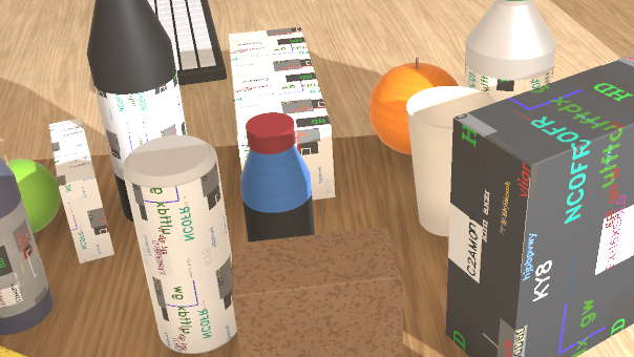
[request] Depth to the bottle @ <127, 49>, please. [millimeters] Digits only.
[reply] 548
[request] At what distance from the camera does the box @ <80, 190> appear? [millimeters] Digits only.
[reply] 560
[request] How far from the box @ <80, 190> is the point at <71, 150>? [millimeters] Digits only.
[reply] 46
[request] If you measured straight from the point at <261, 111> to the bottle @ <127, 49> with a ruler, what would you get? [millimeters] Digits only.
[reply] 124
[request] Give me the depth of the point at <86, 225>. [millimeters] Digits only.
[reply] 575
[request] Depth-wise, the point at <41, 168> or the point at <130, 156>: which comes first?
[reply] point at <130, 156>
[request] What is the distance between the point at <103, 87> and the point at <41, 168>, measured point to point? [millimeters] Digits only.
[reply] 95
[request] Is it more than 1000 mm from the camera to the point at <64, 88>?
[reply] No
